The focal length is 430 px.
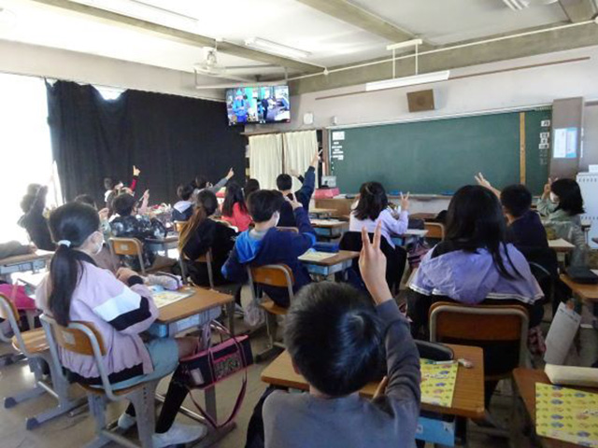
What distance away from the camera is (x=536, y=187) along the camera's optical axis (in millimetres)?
5859

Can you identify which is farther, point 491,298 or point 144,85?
point 144,85

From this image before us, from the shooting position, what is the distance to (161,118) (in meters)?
7.36

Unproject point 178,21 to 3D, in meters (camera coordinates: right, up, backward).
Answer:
(-1.29, 2.17, -4.64)

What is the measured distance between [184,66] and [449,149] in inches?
172

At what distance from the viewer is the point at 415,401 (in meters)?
0.92

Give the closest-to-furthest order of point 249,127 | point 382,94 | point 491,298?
point 491,298 < point 382,94 < point 249,127

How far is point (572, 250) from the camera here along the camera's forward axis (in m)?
3.42

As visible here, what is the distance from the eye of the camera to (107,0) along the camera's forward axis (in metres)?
4.11

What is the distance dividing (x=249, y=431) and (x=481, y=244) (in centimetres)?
126

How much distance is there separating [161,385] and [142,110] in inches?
211

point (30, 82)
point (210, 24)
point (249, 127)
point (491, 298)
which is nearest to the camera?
point (491, 298)

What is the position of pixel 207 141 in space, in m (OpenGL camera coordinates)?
(-1.71, 1.55, -8.12)

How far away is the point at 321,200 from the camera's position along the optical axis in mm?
7395

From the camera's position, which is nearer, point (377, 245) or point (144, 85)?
point (377, 245)

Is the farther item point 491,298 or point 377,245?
point 491,298

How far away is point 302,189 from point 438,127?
2.63 metres

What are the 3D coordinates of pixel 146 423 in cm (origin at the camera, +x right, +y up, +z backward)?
(-71, -93, -201)

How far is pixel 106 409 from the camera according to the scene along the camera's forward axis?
2.63m

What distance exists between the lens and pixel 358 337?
2.76ft

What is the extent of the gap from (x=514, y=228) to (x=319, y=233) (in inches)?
108

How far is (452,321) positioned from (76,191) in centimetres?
604

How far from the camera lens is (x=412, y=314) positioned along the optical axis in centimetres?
211
